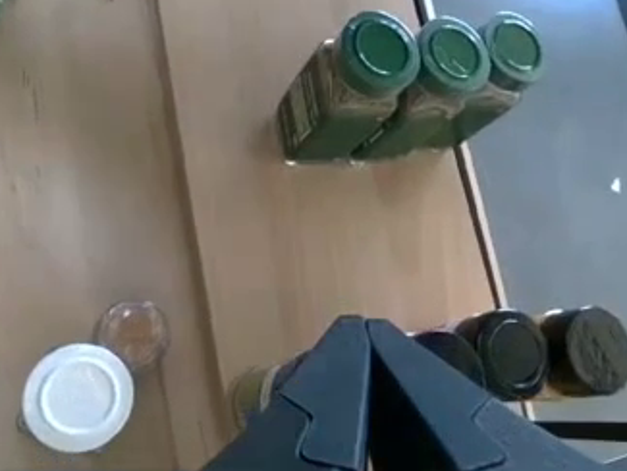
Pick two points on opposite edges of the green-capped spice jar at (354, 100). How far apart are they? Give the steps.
Physical size ≈ 5.3 cm
Edge pixels: (308, 58), (381, 124)
Size in the image = √((381 − 308)² + (124 − 58)²) = 98 px
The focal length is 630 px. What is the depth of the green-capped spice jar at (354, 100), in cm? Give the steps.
Distance = focal length × physical size ÷ size in the image = 630 × 5.3 ÷ 98 = 34.1 cm
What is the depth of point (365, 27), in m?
0.317
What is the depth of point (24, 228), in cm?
37.3
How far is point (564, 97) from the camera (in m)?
1.756
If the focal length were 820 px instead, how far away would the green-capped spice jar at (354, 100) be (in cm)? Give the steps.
Distance = focal length × physical size ÷ size in the image = 820 × 5.3 ÷ 98 = 44.3 cm
